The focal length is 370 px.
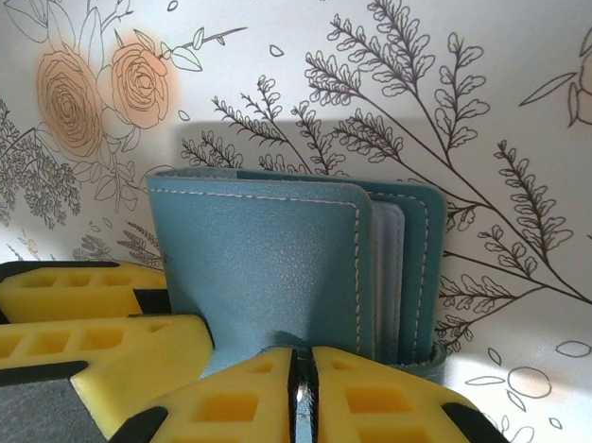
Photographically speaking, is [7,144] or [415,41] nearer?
[415,41]

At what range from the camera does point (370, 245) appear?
0.258 ft

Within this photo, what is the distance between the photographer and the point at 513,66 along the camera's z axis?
7.0 centimetres

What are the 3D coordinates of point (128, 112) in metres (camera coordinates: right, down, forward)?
(-0.057, -0.037, 0.125)

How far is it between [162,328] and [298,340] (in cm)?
4.0

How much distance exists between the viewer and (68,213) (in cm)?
16.4

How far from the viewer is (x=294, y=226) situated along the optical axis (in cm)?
8.4

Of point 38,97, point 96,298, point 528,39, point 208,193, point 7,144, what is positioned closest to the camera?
point 528,39

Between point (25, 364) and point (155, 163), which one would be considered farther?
point (155, 163)

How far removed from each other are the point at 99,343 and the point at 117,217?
0.061 meters

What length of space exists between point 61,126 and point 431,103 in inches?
5.51

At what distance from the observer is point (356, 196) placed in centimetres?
7.6

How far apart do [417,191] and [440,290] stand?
0.091 ft

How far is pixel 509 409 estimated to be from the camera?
0.303ft

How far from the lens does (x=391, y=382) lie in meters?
0.071

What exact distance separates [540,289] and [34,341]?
0.122 m

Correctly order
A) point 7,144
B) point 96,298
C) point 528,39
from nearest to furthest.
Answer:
point 528,39, point 96,298, point 7,144

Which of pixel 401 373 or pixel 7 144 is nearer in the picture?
pixel 401 373

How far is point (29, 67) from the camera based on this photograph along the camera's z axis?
0.144 meters

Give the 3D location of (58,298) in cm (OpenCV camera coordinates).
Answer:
(-7.7, 2.5, 11.8)

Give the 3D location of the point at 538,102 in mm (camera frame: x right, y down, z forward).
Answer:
(47, -23, 70)

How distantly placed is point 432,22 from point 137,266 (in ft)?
0.415

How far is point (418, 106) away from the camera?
8.1 centimetres
